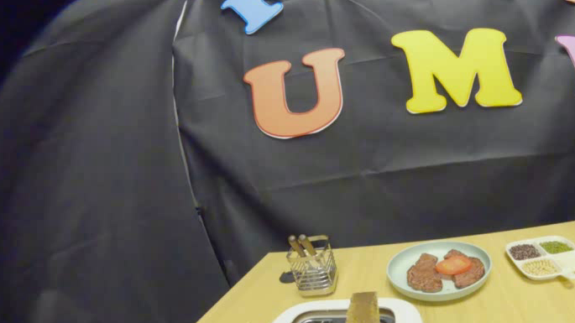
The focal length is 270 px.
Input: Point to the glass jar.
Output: Not found
Input: What is the depth value of the surface at (551, 279), in centimeters? Round it.
Output: 24
